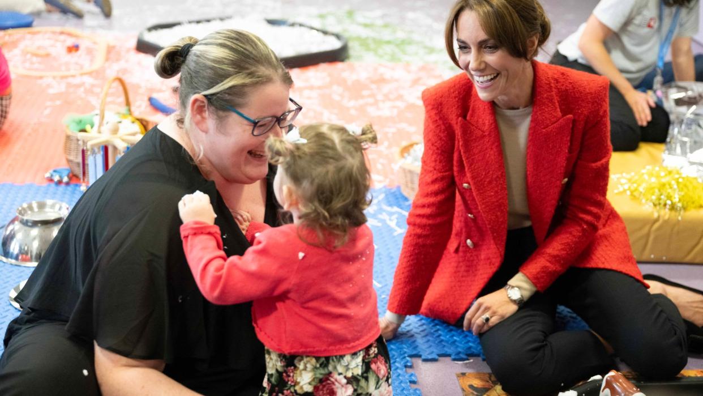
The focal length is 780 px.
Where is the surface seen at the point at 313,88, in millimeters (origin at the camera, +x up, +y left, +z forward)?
(629, 219, 4473)

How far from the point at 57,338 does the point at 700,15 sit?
5590 millimetres

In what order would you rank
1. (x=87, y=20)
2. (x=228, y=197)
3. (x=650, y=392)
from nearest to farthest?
(x=228, y=197) → (x=650, y=392) → (x=87, y=20)

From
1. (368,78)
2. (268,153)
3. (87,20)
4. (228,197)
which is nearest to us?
(268,153)

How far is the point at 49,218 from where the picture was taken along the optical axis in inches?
101

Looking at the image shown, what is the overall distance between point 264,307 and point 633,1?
233 cm

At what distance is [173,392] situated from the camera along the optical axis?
1414 mm

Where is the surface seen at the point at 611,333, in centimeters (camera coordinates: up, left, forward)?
(-37, -71, 213)

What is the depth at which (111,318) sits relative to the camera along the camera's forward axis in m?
1.40

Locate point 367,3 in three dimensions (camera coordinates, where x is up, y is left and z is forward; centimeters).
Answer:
(170, -14, 680)

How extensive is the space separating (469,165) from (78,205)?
0.99 meters

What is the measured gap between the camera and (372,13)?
6.43 m

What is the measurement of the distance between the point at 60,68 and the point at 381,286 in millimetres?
2881

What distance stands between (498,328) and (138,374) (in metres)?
1.07

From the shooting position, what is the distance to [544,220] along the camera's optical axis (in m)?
2.12

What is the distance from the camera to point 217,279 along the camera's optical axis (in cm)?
133

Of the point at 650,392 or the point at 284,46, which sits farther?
the point at 284,46

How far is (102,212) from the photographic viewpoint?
1.46 metres

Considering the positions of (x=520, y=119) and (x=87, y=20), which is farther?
(x=87, y=20)

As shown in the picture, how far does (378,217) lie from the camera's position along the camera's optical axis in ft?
10.1

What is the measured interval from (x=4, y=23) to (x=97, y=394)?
444 centimetres

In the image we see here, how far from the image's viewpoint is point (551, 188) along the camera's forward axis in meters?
2.07

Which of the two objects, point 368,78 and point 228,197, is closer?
point 228,197
